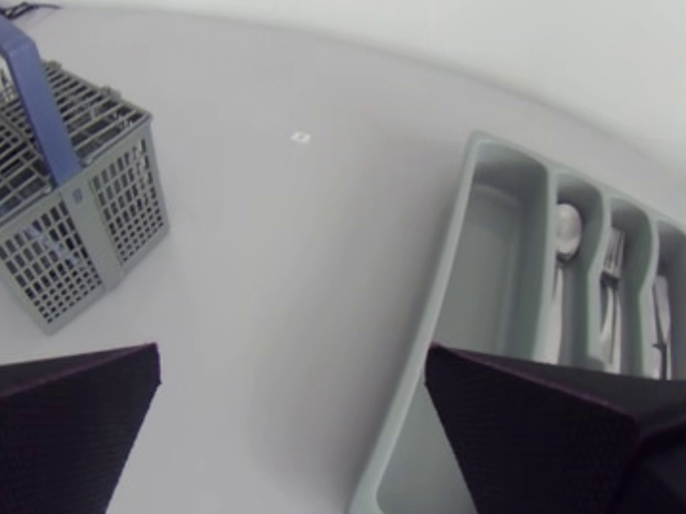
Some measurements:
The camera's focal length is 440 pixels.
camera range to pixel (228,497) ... 23.4 centimetres
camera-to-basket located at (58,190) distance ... 21.2 centimetres
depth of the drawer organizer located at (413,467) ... 26.1 centimetres
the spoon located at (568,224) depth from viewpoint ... 39.1 centimetres
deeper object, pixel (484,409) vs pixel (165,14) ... pixel (165,14)
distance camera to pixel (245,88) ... 50.1 centimetres
